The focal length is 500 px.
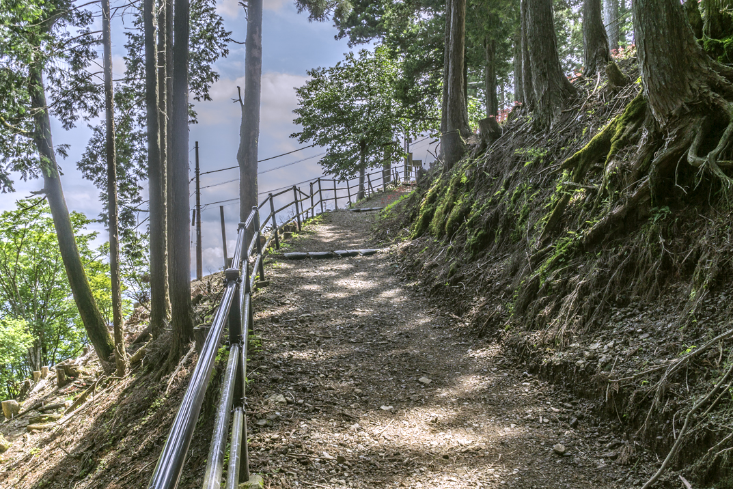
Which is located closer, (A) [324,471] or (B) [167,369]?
(A) [324,471]

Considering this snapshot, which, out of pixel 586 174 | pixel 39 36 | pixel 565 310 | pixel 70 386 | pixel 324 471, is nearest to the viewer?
pixel 324 471

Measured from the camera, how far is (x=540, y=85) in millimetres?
7366

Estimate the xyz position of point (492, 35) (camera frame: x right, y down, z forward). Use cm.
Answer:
(292, -489, 1207)

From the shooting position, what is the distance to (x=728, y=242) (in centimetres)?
370

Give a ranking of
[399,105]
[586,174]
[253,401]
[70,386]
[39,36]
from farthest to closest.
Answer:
[399,105]
[70,386]
[39,36]
[586,174]
[253,401]

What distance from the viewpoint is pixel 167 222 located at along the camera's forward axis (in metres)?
8.84

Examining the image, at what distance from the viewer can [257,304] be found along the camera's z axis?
6.48 metres

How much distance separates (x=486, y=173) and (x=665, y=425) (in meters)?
5.38

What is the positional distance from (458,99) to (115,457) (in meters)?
9.38

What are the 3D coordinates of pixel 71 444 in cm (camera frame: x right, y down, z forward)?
(-385, 262, 614)

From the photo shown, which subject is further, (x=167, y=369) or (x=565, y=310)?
(x=167, y=369)

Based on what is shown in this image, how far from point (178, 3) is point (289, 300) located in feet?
13.5

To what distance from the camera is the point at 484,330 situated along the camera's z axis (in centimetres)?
538

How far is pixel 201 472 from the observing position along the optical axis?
124 inches

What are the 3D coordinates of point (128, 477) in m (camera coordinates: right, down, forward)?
(-2.01, 1.96, 3.99)

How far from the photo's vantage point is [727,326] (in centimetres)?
331

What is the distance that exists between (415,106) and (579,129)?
15.3 metres

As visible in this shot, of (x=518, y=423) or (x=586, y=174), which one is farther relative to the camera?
(x=586, y=174)

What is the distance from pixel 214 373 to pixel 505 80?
70.5ft

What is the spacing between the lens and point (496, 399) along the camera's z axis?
4179 mm

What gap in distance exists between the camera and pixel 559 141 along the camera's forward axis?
6608 millimetres

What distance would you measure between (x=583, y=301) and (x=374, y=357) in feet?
6.56
